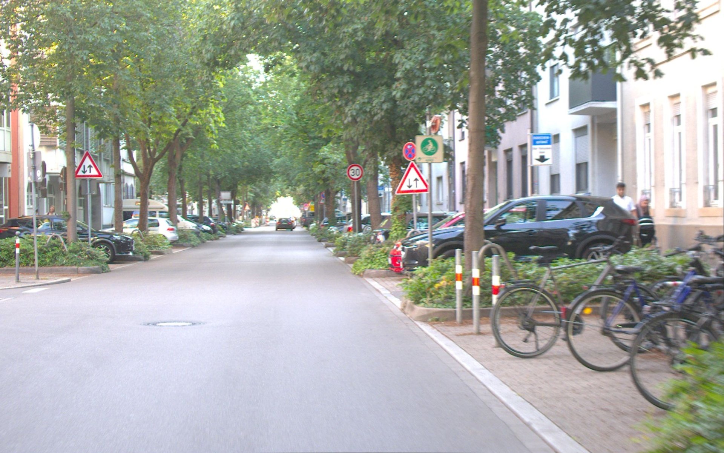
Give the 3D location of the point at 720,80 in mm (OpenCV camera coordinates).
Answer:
(7156, -2783, 25616)

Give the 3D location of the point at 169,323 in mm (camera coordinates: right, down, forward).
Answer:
(-2480, 1314, 16853)

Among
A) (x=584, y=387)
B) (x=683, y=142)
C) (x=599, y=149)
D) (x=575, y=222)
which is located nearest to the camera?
(x=584, y=387)

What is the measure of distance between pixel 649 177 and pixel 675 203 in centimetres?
228

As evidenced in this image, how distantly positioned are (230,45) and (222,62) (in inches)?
42.1

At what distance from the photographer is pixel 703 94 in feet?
87.7

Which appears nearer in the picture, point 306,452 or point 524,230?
point 306,452

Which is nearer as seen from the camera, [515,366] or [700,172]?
[515,366]

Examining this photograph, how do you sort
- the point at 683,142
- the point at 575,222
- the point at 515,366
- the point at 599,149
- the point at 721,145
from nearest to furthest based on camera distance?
1. the point at 515,366
2. the point at 575,222
3. the point at 721,145
4. the point at 683,142
5. the point at 599,149

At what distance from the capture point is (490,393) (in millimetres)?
10754

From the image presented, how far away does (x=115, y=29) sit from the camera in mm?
31973

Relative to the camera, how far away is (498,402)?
401 inches

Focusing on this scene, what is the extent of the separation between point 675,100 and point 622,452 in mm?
21912

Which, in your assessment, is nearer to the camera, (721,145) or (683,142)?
(721,145)

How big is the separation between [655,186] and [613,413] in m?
22.3

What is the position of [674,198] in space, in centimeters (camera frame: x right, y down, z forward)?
(706, -52, 2900)

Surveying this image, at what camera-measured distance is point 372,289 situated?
24134mm

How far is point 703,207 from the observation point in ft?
88.2

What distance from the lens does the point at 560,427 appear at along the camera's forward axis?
29.4 feet

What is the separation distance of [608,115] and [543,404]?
26.0m

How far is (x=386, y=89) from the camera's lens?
30.5 metres

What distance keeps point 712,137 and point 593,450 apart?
62.9 ft

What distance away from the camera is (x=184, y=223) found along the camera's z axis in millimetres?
62385
